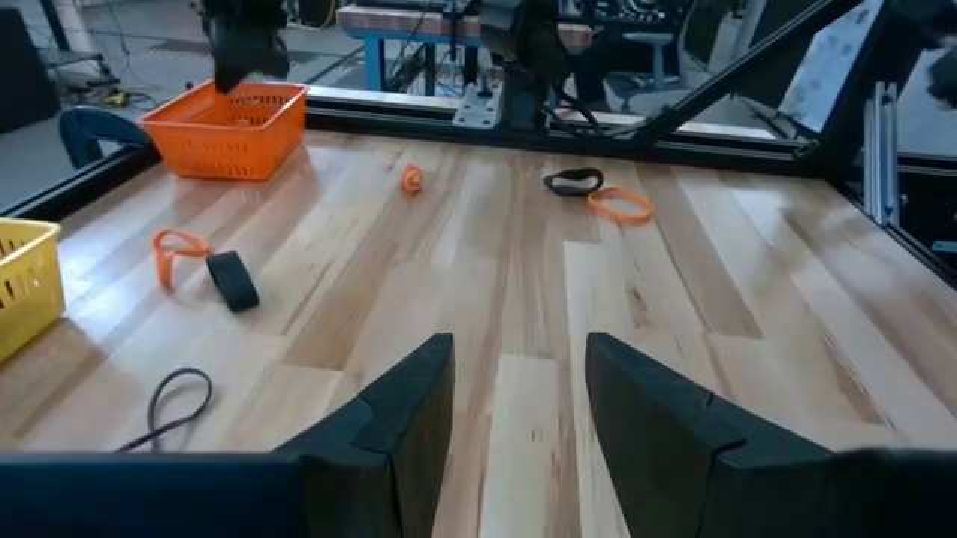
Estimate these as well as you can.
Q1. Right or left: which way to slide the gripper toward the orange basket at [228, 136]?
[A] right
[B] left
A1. [B]

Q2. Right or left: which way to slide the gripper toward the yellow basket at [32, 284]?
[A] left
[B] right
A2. [A]

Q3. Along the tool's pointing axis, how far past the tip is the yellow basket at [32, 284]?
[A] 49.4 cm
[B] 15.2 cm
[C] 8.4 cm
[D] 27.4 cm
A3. [B]

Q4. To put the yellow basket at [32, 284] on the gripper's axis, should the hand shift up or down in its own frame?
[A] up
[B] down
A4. [B]

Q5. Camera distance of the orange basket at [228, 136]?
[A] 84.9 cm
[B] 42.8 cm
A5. [B]

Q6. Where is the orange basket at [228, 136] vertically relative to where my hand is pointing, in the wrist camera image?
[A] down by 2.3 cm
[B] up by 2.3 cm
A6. [B]

